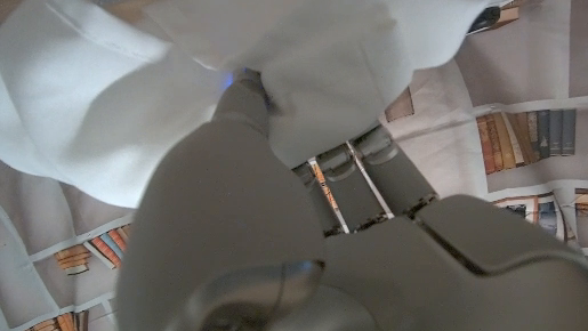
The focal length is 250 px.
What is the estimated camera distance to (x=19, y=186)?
24.00 inches

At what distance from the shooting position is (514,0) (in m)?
0.461

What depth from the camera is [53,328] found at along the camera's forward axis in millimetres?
678

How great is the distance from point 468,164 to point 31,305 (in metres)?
1.101

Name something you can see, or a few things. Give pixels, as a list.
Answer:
- cloth (223, 63)

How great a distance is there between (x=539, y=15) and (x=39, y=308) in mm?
1286

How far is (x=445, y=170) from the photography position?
0.499 meters

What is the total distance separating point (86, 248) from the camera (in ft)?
2.018

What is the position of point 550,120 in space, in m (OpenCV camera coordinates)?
(0.501, -0.080, 0.493)

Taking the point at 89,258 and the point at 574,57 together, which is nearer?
the point at 574,57

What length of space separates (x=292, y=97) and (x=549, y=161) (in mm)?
636

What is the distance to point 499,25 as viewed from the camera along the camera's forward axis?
0.487 m

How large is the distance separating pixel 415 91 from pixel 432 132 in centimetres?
8.0

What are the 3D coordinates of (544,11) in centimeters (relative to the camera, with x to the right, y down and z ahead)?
(45.1, -25.4, 46.0)

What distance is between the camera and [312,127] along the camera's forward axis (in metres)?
0.114

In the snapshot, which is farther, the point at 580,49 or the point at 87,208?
the point at 87,208

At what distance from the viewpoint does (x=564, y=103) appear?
48.0cm

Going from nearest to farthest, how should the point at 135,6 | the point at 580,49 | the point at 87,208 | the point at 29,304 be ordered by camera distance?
the point at 135,6 → the point at 580,49 → the point at 87,208 → the point at 29,304
